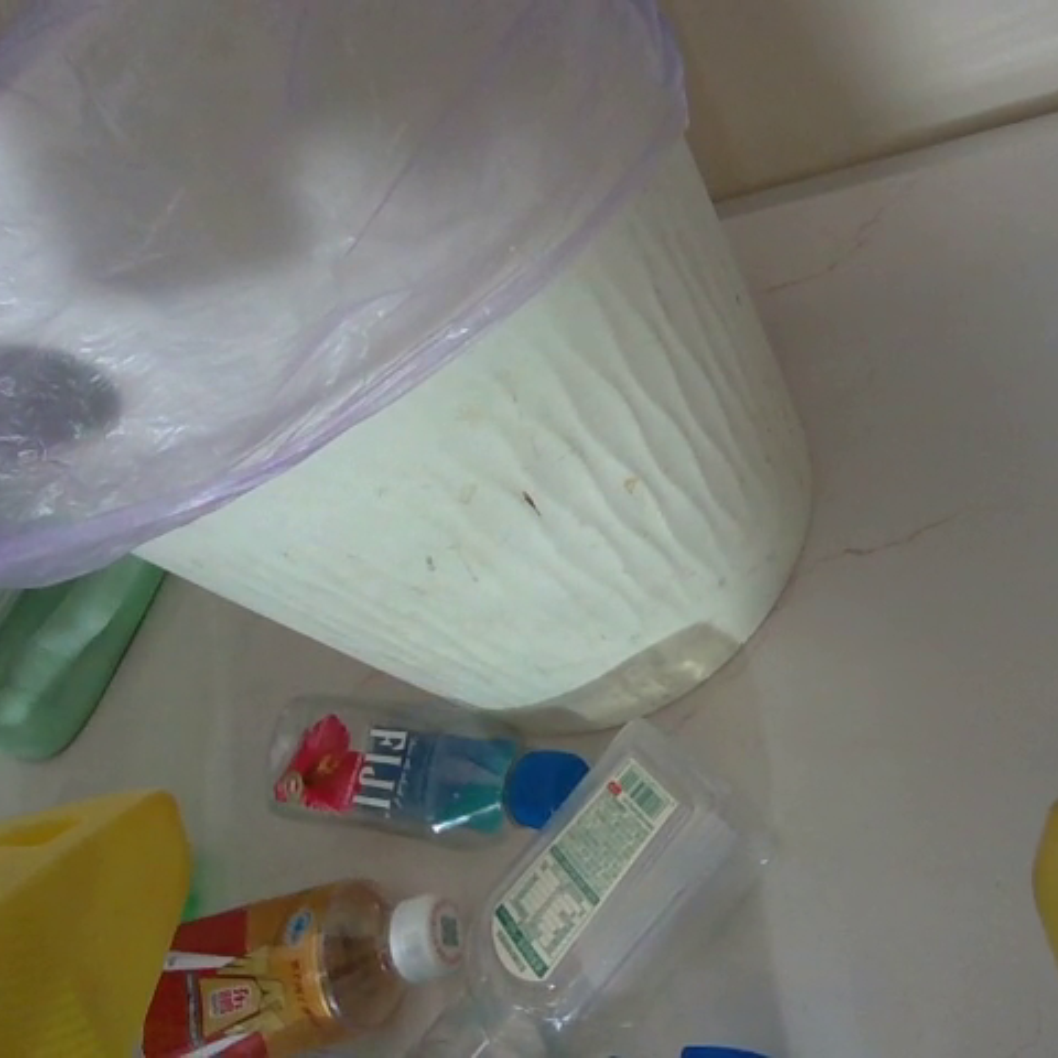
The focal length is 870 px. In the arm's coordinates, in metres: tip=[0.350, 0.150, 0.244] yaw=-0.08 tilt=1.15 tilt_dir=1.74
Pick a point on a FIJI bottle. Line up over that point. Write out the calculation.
FIJI bottle: at (417, 772)
Where the gripper would land: (966, 1032)
Error right in the picture ≈ -0.180 m
Error up in the picture ≈ 0.092 m
Picture right, in the arm's axes = (cos(yaw), sin(yaw)) = (cos(-0.08), sin(-0.08)) = (0.997, -0.080)
Picture up, in the arm's axes = (-sin(yaw), cos(yaw)) = (0.080, 0.997)
Move = error right · picture right + error up · picture up = -0.180 · (0.997, -0.080) + 0.092 · (0.080, 0.997) = (-0.172, 0.106) m
Target = tip + move = (0.350, 0.150) + (-0.172, 0.106) = (0.178, 0.256) m
Distance to move = √((-0.172)² + 0.106²) = 0.202 m
Lined up already (within 0.02 m)? 0.202 ≥ 0.02, so no
